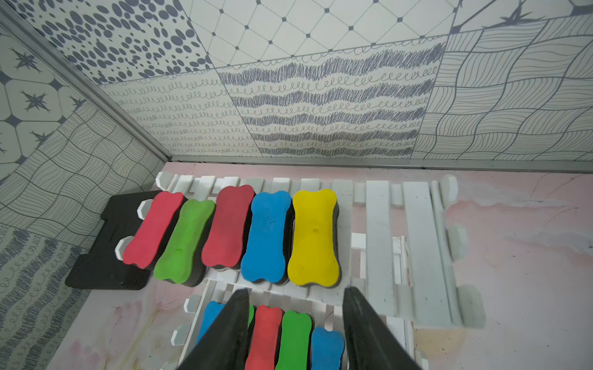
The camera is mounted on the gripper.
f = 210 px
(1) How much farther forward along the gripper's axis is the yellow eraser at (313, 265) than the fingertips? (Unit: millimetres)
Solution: 44
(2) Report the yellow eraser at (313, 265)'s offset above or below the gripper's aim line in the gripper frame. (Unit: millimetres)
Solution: 27 down
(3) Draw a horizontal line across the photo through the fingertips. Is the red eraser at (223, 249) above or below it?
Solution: above
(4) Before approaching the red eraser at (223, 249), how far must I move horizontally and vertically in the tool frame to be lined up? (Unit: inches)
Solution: 2.3 left, then 1.4 down
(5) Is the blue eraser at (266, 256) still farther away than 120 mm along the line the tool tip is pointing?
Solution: no
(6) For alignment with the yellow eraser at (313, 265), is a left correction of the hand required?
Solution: no
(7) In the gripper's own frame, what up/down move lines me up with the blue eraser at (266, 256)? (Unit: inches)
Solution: 1.2 down
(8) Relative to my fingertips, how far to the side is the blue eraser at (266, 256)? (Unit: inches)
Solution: 0.8 left
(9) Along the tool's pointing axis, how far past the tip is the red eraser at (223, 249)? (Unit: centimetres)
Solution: 6.7
